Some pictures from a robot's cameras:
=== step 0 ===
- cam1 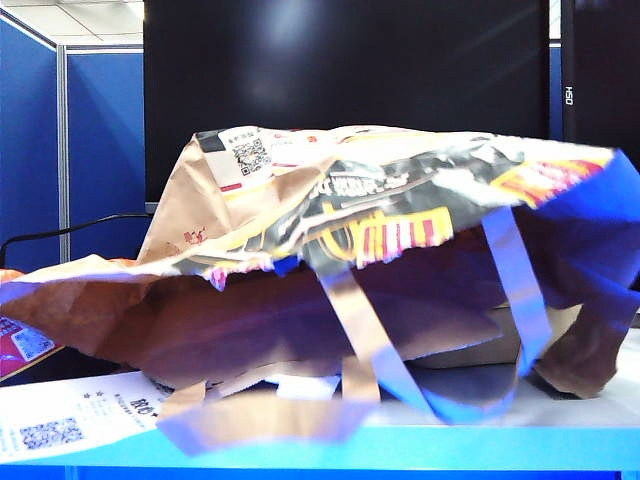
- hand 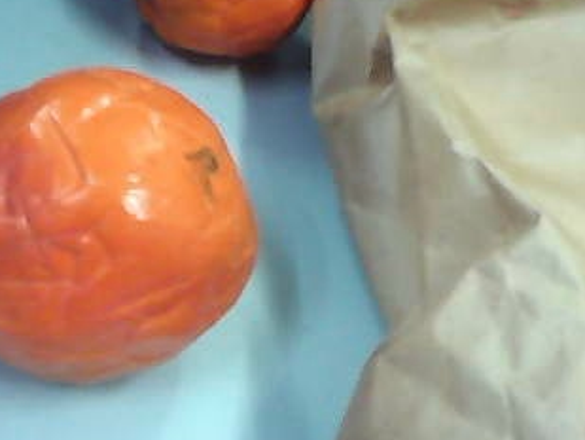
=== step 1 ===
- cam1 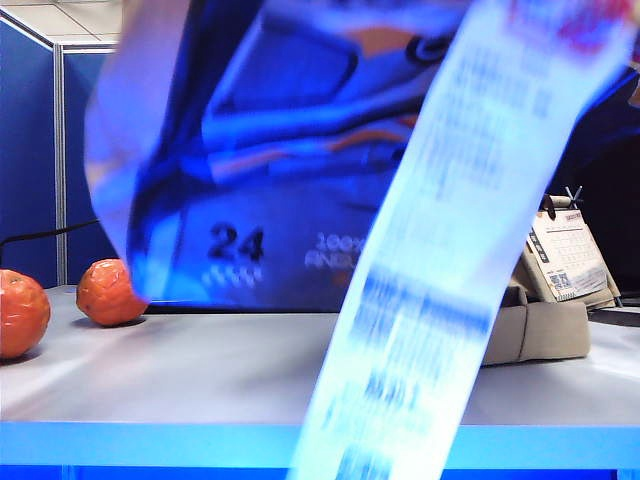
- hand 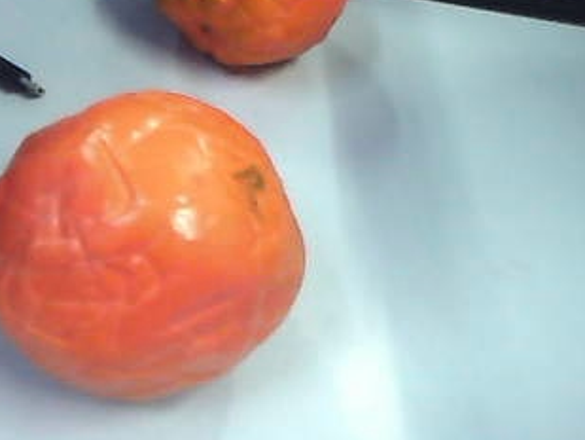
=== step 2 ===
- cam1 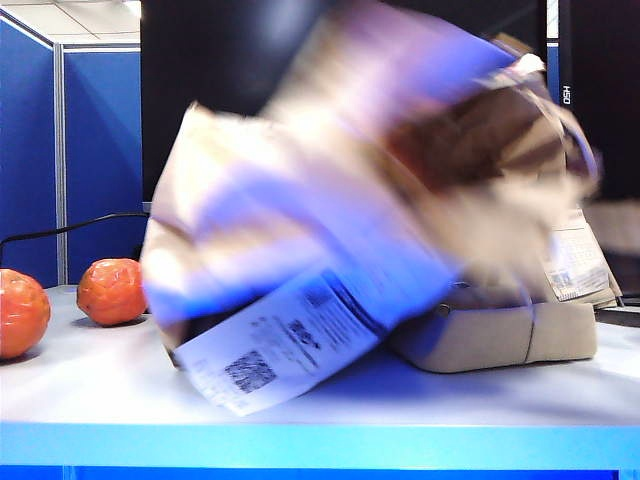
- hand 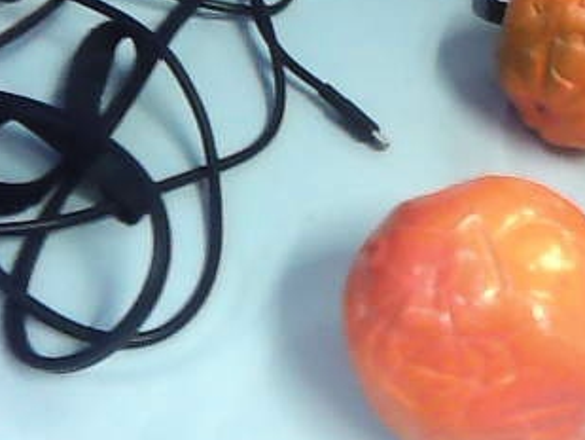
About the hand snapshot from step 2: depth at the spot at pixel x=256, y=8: 33 centimeters
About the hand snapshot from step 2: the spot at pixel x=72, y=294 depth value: 26 centimeters
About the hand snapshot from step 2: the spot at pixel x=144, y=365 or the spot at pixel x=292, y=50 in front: the spot at pixel x=144, y=365
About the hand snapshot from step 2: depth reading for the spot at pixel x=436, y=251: 20 centimeters
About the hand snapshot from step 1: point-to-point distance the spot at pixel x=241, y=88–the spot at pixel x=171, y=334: 15 centimeters
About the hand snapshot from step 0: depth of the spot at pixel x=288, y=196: 30 centimeters
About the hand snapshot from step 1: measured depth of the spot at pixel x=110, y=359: 20 centimeters
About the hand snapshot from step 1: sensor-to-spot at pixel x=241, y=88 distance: 33 centimeters
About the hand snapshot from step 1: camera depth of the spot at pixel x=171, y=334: 20 centimeters
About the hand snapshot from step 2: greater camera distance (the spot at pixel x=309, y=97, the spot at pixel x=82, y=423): the spot at pixel x=309, y=97
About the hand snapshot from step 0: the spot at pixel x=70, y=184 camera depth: 19 centimeters
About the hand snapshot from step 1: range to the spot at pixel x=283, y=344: 26 centimeters
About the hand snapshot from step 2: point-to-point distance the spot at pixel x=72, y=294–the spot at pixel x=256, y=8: 14 centimeters
